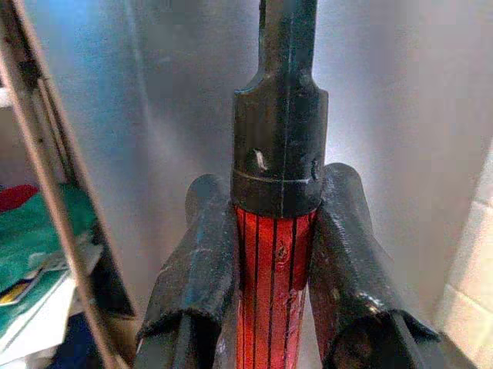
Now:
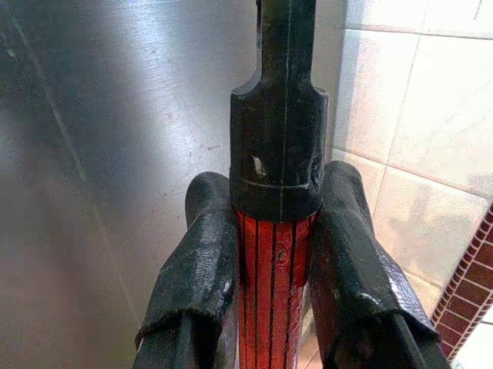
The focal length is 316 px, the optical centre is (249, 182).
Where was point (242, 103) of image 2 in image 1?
on the gripper
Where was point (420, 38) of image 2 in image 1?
out of view
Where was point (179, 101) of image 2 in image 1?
[367, 155]
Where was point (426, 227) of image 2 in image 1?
out of view
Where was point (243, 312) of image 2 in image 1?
on the gripper
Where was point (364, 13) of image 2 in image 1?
out of view
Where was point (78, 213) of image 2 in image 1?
hidden
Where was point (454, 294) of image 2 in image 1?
out of view
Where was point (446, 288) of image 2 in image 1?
out of view
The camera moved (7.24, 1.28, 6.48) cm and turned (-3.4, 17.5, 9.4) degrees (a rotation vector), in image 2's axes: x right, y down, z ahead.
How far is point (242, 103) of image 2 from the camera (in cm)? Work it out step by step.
In image 1: it moves with the camera, so can't triangulate
Depth by eye ≈ 6.8 cm
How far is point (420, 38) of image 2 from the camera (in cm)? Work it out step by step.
In image 1: out of view, so can't triangulate
Depth by eye ≈ 47.7 cm
